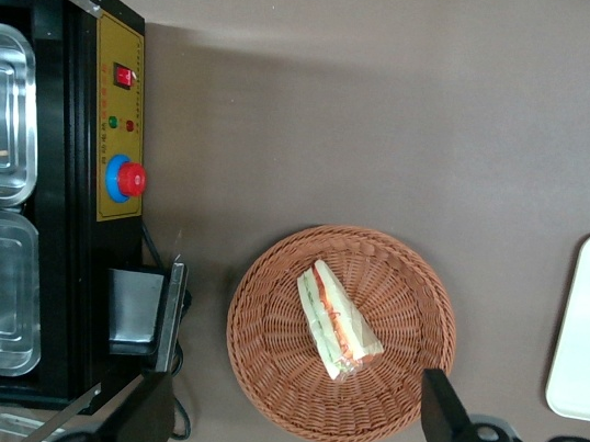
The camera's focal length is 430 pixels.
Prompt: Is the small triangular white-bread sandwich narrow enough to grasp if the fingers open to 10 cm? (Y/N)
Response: Y

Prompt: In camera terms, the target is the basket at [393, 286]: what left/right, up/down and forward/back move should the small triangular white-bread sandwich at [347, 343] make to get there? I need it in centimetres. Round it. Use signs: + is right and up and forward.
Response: 6, 5, 10

